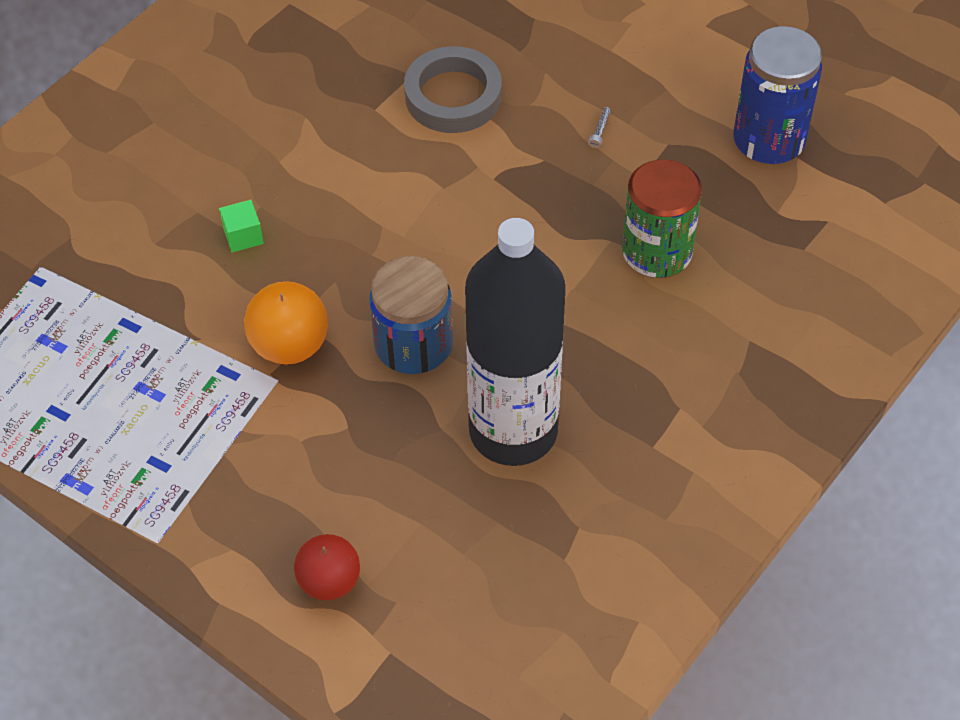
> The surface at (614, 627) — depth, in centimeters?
It's roughly 160 cm from the lens.
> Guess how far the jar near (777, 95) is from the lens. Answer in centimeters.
It's 181 cm away.
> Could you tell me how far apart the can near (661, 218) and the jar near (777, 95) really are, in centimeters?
20 cm or so.
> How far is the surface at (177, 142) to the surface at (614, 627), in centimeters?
Roughly 74 cm in a straight line.
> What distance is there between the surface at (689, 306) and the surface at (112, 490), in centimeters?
Somewhere around 61 cm.
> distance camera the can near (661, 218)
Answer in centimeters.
Approximately 174 cm.
